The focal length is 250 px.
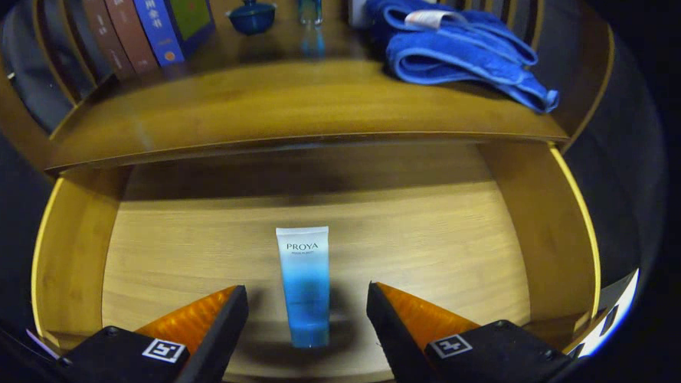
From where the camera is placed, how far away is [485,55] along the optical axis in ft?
0.469

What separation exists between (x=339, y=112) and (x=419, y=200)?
147 millimetres

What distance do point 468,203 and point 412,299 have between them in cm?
17.8

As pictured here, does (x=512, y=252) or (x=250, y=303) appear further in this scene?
(x=512, y=252)

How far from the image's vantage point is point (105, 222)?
0.195m

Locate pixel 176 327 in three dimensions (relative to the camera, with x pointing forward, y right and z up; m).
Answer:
(0.076, -0.068, -0.070)

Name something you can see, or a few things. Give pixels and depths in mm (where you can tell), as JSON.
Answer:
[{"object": "wooden worktop", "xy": [270, 108], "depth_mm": 154}, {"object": "small lidded blue bowl", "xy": [252, 18], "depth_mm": 231}, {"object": "folded blue towel", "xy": [462, 47], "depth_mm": 145}, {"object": "open wooden drawer", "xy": [74, 262]}]

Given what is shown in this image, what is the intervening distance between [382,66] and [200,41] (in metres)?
0.278

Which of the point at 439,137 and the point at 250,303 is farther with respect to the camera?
the point at 250,303

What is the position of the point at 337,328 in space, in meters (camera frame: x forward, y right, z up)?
(0.184, 0.002, -0.133)

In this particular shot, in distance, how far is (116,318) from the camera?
0.150 m

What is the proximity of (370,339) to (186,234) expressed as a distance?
21.1cm

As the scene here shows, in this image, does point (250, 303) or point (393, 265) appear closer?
point (250, 303)

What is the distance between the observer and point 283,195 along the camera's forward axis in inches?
9.70

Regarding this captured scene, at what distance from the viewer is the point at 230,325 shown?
10.0 cm

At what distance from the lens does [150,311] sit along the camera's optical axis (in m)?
0.167

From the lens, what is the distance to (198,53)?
234 mm

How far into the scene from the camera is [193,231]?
219mm
